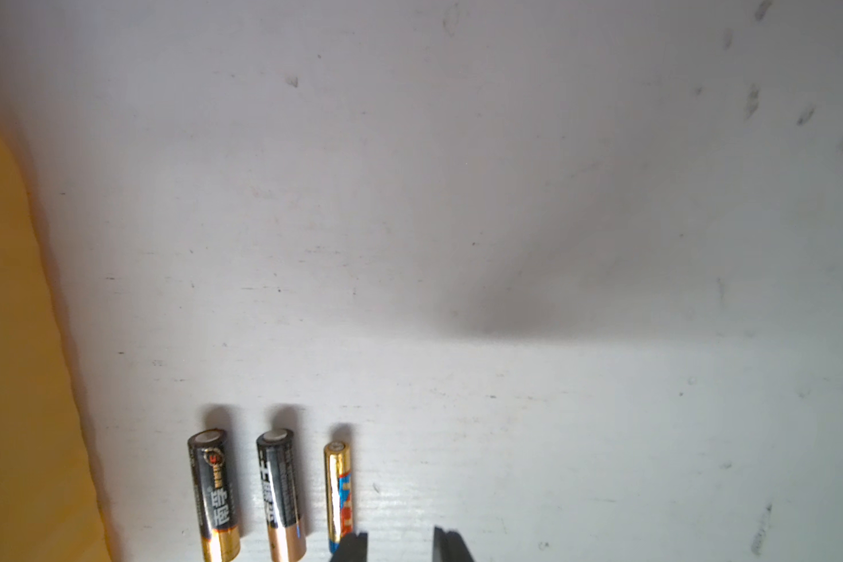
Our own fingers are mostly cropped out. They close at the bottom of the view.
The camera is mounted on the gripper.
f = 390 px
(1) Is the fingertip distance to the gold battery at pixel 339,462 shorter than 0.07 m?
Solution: Yes.
